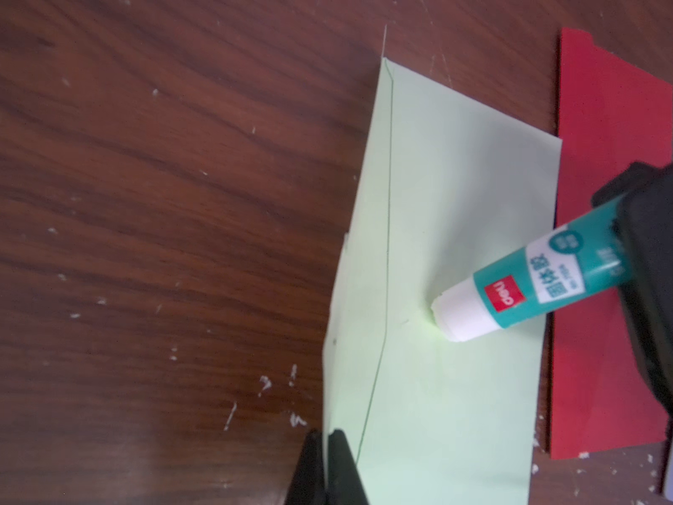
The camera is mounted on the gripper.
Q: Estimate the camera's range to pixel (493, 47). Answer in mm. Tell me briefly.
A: Relative to the camera, pixel (493, 47) sits at a depth of 154 millimetres.
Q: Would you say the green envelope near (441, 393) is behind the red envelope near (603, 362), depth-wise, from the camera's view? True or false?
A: false
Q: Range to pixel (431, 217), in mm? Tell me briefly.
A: The estimated depth of pixel (431, 217) from the camera is 133 millimetres.
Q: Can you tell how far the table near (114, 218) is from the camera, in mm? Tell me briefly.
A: From the lens, the table near (114, 218) is about 89 millimetres away.
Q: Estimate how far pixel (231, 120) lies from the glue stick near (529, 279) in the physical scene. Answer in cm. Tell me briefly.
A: The distance separating the glue stick near (529, 279) and pixel (231, 120) is roughly 11.6 centimetres.
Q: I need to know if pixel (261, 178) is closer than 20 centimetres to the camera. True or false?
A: true
